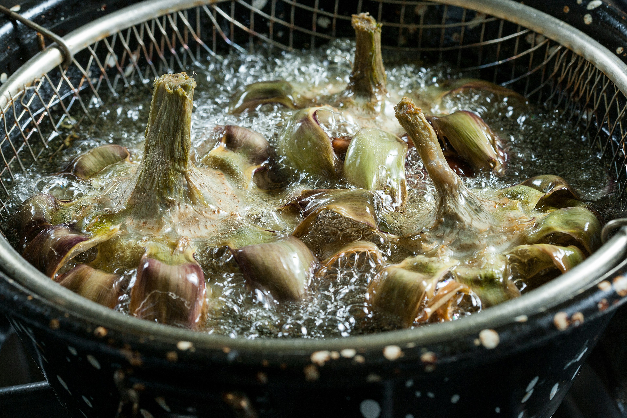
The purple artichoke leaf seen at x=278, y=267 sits 0.327 meters from the camera.
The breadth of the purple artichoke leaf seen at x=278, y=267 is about 0.030 meters.
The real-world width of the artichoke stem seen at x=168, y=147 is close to 0.018 meters.
